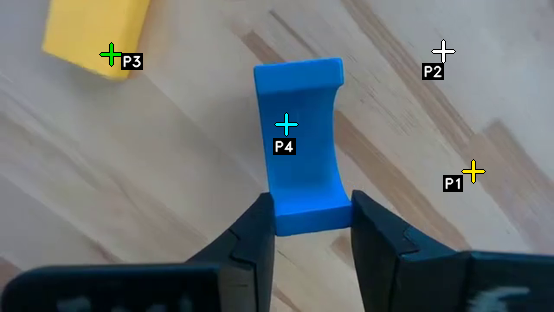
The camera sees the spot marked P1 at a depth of 156 millimeters.
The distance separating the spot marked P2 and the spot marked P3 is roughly 152 millimeters.
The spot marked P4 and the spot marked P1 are 120 millimeters apart.
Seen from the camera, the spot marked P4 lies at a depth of 103 millimeters.
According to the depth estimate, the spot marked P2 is 136 millimeters from the camera.
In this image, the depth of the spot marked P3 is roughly 117 millimeters.
